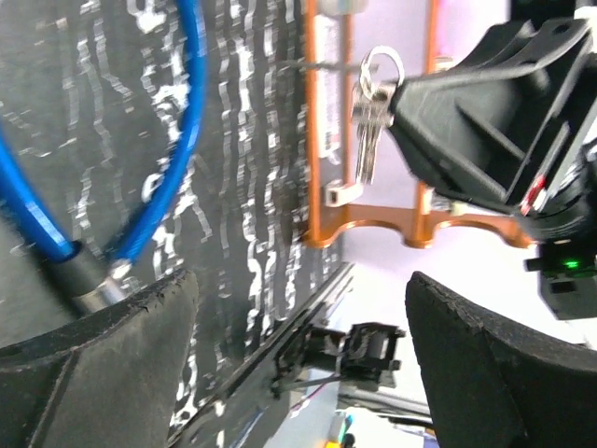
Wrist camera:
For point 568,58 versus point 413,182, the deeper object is point 413,182.
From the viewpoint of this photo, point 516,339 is 3.2 inches away.
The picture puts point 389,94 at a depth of 6.4 inches.
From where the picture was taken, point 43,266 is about 8.3 inches away.
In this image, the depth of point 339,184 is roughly 23.8 inches.
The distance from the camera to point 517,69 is 7.2 inches.
